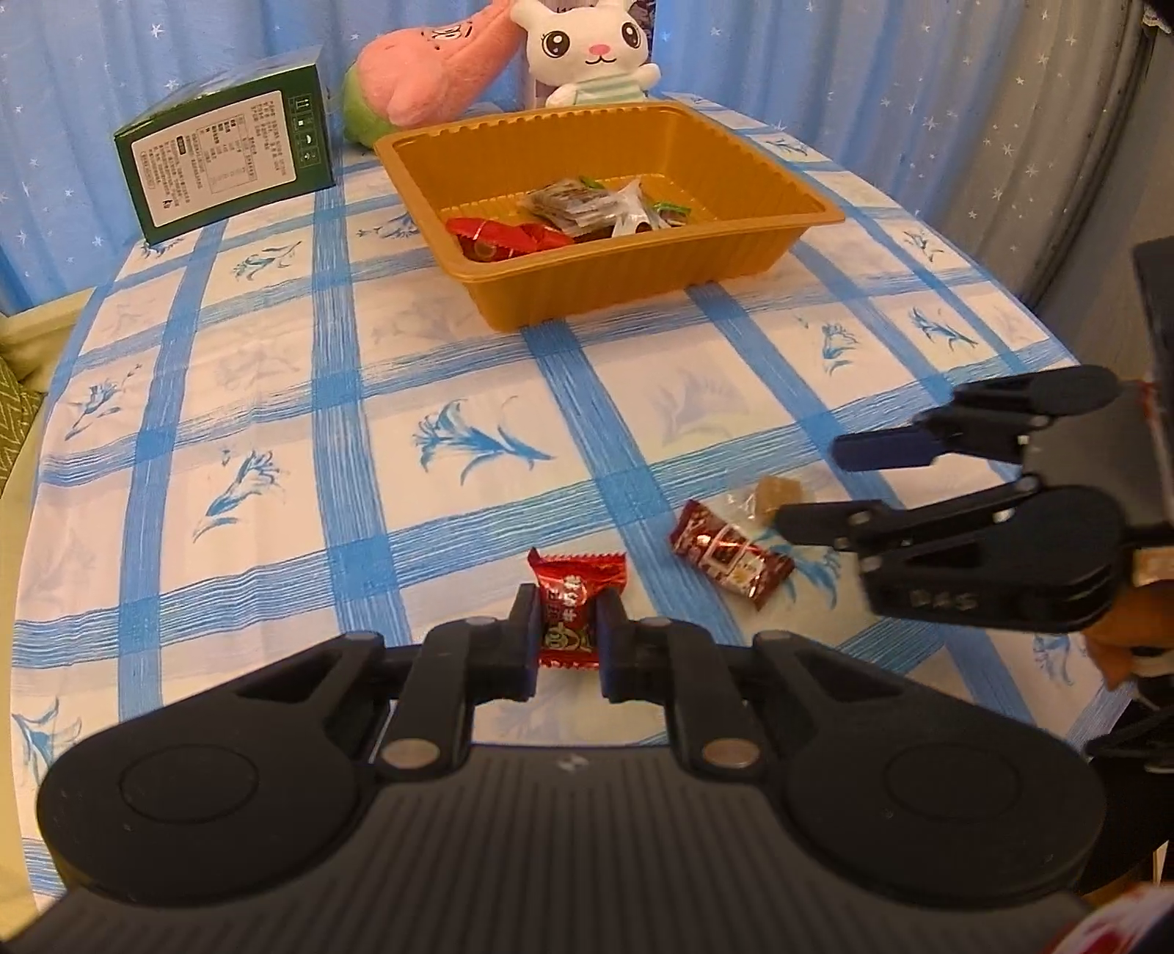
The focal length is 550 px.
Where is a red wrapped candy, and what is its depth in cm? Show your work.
Pixel: (566, 613)
Endpoints: (572, 668), (578, 555)
Span in pixels = √((578 − 572)² + (668 − 555)²) = 113 px
Real span ≈ 3.3 cm
Depth = focal length × real span ÷ span in pixels = 550 × 3.3 ÷ 113 = 16.1 cm
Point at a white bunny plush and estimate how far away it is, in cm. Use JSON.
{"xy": [587, 52], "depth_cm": 40.7}
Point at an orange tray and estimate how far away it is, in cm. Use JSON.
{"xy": [734, 249], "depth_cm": 31.4}
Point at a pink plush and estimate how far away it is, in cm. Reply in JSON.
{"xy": [434, 74], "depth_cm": 42.3}
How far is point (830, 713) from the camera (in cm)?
6.4
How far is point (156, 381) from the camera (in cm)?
26.9
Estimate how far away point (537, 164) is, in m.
0.392
